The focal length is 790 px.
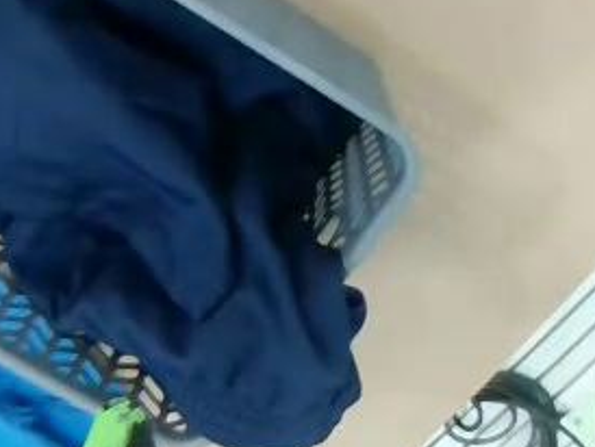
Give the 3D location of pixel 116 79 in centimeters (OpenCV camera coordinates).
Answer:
(-8.8, -6.9, 37.1)

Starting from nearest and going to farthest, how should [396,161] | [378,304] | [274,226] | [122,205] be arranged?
[396,161], [274,226], [122,205], [378,304]

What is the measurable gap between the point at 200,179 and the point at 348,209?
76mm

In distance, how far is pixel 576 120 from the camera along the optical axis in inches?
17.66

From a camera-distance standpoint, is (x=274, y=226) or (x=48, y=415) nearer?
(x=274, y=226)

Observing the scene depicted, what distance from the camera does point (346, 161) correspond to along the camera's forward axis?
0.430 meters

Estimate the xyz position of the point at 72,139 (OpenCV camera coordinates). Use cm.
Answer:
(-11.1, -4.1, 37.8)

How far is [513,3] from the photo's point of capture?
1.376 feet

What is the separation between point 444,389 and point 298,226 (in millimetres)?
230

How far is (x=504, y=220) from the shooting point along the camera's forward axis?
1.582ft

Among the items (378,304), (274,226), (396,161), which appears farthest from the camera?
(378,304)

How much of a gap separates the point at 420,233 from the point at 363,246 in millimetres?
144

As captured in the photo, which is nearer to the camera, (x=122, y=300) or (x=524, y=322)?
(x=122, y=300)

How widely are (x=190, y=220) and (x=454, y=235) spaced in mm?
190

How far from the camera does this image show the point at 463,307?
514mm

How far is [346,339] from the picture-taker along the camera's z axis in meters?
0.362

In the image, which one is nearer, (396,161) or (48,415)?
(396,161)

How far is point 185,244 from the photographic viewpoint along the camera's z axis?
37.3 cm

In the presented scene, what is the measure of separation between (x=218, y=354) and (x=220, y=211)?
0.067 metres

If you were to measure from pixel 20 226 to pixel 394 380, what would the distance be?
27.5 cm

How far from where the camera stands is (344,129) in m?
0.439

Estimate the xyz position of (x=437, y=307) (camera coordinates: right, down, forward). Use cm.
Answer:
(9.2, 5.5, 51.5)

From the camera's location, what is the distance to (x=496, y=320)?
1.698ft
